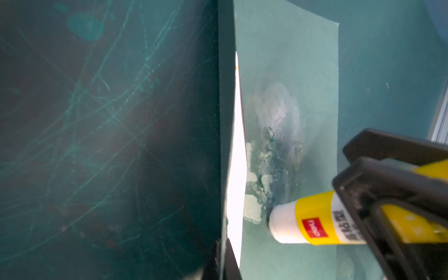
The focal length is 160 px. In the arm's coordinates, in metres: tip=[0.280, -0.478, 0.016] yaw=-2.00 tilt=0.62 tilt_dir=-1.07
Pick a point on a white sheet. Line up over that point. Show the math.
White sheet: pixel (234, 169)
Spot straight below the gripper: (220, 236)
Offset right in the picture: about 0.008 m
Offset up in the picture: about 0.039 m
Picture right, in the arm's axes = (cos(yaw), sin(yaw)) = (cos(-2.00), sin(-2.00)) = (-0.416, -0.909)
Picture up, in the arm's axes = (-sin(yaw), cos(yaw)) = (0.909, -0.416)
Move = offset right * picture right + offset up * picture up = 0.008 * (-0.416, -0.909) + 0.039 * (0.909, -0.416) = (0.032, -0.023) m
Target = tip + move = (0.280, -0.478) + (0.032, -0.023) = (0.312, -0.501) m
Length of the move = sqrt(0.032^2 + (-0.023)^2) = 0.039 m
Lined up to begin with (within 0.02 m)? 0.039 >= 0.02, so no
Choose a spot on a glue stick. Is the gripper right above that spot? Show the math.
Glue stick: pixel (312, 223)
Spot straight below the gripper: (220, 236)
Offset right in the picture: about 0.042 m
Offset up in the picture: about 0.012 m
Picture right, in the arm's axes = (cos(yaw), sin(yaw)) = (cos(-2.00), sin(-2.00)) = (-0.416, -0.909)
Picture up, in the arm's axes = (-sin(yaw), cos(yaw)) = (0.909, -0.416)
Move = offset right * picture right + offset up * picture up = 0.042 * (-0.416, -0.909) + 0.012 * (0.909, -0.416) = (-0.007, -0.043) m
Target = tip + move = (0.280, -0.478) + (-0.007, -0.043) = (0.273, -0.521) m
Length of the move = sqrt((-0.007)^2 + (-0.043)^2) = 0.044 m
Lined up (within 0.02 m)? 0.044 >= 0.02, so no
